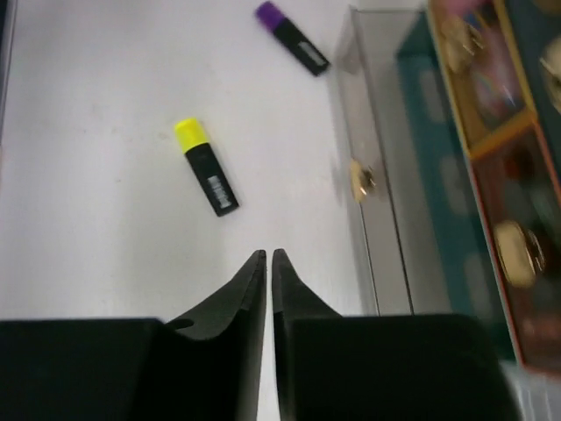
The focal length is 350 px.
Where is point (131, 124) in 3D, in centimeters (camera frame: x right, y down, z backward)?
(-15.8, -9.2, -36.1)

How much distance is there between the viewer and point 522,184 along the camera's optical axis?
0.23m

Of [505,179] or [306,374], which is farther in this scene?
[505,179]

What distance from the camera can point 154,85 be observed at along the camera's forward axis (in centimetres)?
37.4

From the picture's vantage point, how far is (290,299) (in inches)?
3.56

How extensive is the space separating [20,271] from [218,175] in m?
0.20

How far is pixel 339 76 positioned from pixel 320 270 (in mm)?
219

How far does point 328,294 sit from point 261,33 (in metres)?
0.30

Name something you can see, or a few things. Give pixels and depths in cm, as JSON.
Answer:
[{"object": "purple-capped highlighter", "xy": [294, 37], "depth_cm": 38.3}]

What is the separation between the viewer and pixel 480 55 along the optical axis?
0.854 feet

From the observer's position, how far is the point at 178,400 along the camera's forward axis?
0.120 ft

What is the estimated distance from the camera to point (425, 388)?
0.03 metres

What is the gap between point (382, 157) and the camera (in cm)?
32.9

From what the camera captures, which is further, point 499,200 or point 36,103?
point 36,103

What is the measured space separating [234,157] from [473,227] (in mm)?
256

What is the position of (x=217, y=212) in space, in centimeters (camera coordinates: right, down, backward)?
(-6.2, 0.0, -33.4)

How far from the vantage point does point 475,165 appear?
0.910 feet

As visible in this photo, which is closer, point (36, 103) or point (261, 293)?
point (261, 293)
